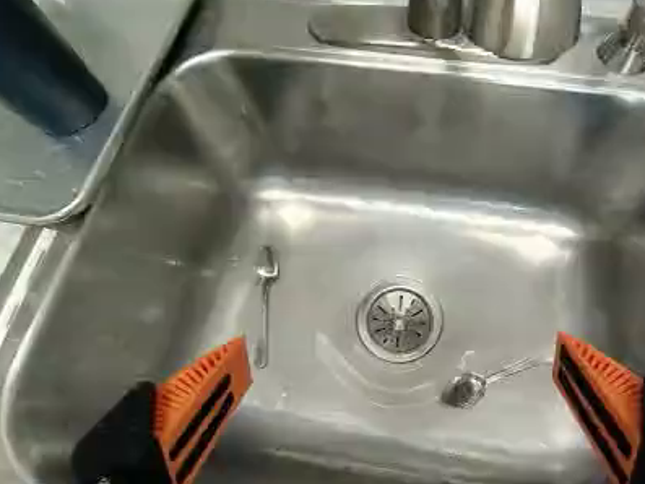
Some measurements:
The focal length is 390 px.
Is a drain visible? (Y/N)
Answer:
Y
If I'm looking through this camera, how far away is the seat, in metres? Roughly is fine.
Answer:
This photo doesn't show any seat.
